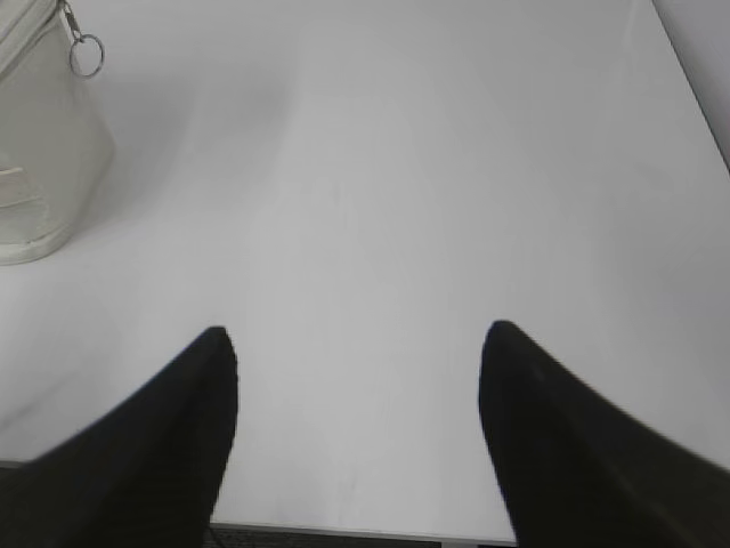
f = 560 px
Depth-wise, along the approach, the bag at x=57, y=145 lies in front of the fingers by 28 cm.
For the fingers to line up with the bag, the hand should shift 20 cm to the left.
